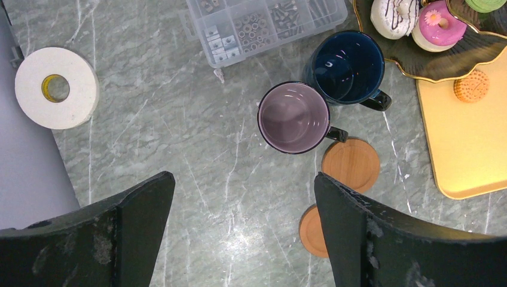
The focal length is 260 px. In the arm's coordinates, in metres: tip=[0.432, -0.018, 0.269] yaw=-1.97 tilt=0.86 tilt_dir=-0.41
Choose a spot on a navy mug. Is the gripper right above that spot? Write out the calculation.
Navy mug: at (345, 65)
Where the gripper would land: (247, 151)
Error right in the image ~ 0.146 m
Error up in the image ~ 0.131 m
Image right, in the arm's axes = (cos(yaw), sin(yaw)) = (cos(-1.97), sin(-1.97)) = (-0.389, -0.921)
Image up, in the arm's axes = (-sin(yaw), cos(yaw)) = (0.921, -0.389)
Move = error right * image right + error up * image up = 0.146 * (-0.389, -0.921) + 0.131 * (0.921, -0.389) = (0.064, -0.185) m
New position = tip + move = (0.432, -0.018) + (0.064, -0.185) = (0.496, -0.203) m
Length of the move = sqrt(0.064**2 + (-0.185)**2) = 0.196 m
Lined up (within 0.02 m)? 0.196 >= 0.02, so no
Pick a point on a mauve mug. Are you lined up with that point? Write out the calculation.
Mauve mug: at (293, 115)
Where the gripper would land: (247, 151)
Error right in the image ~ 0.070 m
Error up in the image ~ 0.056 m
Image right, in the arm's axes = (cos(yaw), sin(yaw)) = (cos(-1.97), sin(-1.97)) = (-0.389, -0.921)
Image up, in the arm's axes = (-sin(yaw), cos(yaw)) = (0.921, -0.389)
Move = error right * image right + error up * image up = 0.070 * (-0.389, -0.921) + 0.056 * (0.921, -0.389) = (0.024, -0.086) m
New position = tip + move = (0.432, -0.018) + (0.024, -0.086) = (0.456, -0.104) m
Length of the move = sqrt(0.024**2 + (-0.086)**2) = 0.089 m
Lined up (within 0.02 m)? 0.089 >= 0.02, so no
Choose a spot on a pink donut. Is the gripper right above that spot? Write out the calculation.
Pink donut: at (442, 37)
Where the gripper would land: (247, 151)
Error right in the image ~ 0.270 m
Error up in the image ~ 0.164 m
Image right, in the arm's axes = (cos(yaw), sin(yaw)) = (cos(-1.97), sin(-1.97)) = (-0.389, -0.921)
Image up, in the arm's axes = (-sin(yaw), cos(yaw)) = (0.921, -0.389)
Move = error right * image right + error up * image up = 0.270 * (-0.389, -0.921) + 0.164 * (0.921, -0.389) = (0.046, -0.312) m
New position = tip + move = (0.432, -0.018) + (0.046, -0.312) = (0.478, -0.330) m
Length of the move = sqrt(0.046**2 + (-0.312)**2) = 0.315 m
Lined up (within 0.02 m)? 0.315 >= 0.02, so no
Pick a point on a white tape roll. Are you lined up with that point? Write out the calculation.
White tape roll: at (49, 63)
Where the gripper would land: (247, 151)
Error right in the image ~ -0.295 m
Error up in the image ~ 0.129 m
Image right, in the arm's axes = (cos(yaw), sin(yaw)) = (cos(-1.97), sin(-1.97)) = (-0.389, -0.921)
Image up, in the arm's axes = (-sin(yaw), cos(yaw)) = (0.921, -0.389)
Move = error right * image right + error up * image up = -0.295 * (-0.389, -0.921) + 0.129 * (0.921, -0.389) = (0.234, 0.222) m
New position = tip + move = (0.432, -0.018) + (0.234, 0.222) = (0.666, 0.204) m
Length of the move = sqrt(0.234**2 + 0.222**2) = 0.323 m
Lined up (within 0.02 m)? 0.323 >= 0.02, so no
